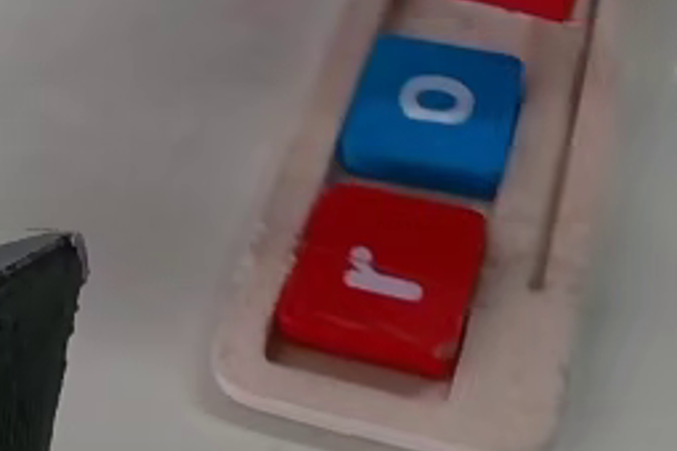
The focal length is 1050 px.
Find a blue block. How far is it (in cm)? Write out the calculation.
Location: (431, 123)
Endpoints: (354, 101), (513, 130)
Span in the image = sqrt((513 - 354)**2 + (130 - 101)**2) = 162 px
Real span ~ 3.0 cm
Depth = focal length * real span / span in the image = 1050 * 3.0 / 162 = 19.4 cm
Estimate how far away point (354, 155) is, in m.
0.19
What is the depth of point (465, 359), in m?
0.17
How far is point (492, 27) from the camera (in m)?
0.22
